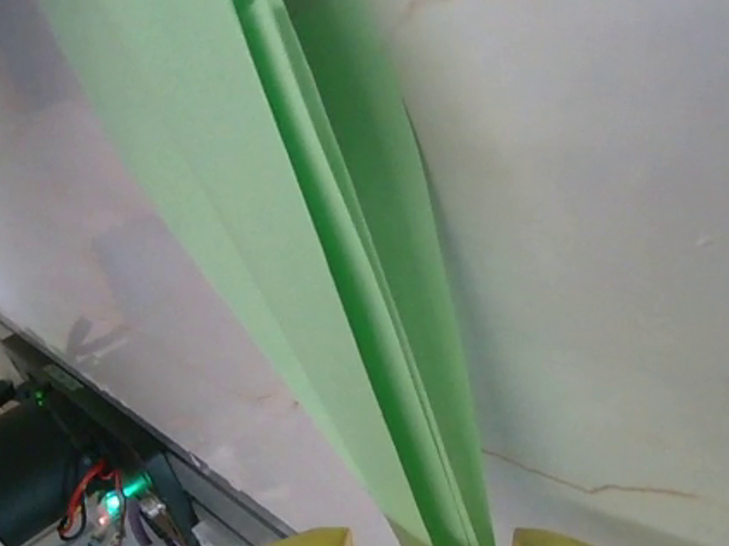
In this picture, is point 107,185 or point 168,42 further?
point 107,185

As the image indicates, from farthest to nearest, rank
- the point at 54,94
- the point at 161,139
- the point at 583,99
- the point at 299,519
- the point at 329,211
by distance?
the point at 299,519 → the point at 54,94 → the point at 161,139 → the point at 329,211 → the point at 583,99

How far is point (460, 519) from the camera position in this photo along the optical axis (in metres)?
0.092

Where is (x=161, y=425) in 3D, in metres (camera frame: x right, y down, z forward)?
(-0.080, 0.061, 0.273)

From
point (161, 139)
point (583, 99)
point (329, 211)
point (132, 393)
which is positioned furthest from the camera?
point (132, 393)

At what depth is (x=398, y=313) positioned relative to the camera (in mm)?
91

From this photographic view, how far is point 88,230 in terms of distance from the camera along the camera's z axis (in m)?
0.211

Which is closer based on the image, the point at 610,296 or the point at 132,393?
the point at 610,296

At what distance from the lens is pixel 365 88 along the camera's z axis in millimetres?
84

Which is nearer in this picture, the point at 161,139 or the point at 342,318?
the point at 342,318

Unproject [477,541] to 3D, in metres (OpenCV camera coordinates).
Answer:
(0.016, 0.037, 0.091)

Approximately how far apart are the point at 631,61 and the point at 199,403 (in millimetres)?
183

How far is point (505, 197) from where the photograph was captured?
0.259ft

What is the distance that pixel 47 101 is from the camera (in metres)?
0.182

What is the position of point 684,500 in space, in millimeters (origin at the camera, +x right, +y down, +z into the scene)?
(40, 28, 79)

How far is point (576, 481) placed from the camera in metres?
0.094

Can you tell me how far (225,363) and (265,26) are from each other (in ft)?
0.373

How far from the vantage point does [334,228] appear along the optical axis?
0.086 meters

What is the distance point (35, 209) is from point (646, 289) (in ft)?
0.753

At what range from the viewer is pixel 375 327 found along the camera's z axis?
0.089 metres

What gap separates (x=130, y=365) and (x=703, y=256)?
23.1 centimetres

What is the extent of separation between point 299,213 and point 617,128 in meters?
0.040
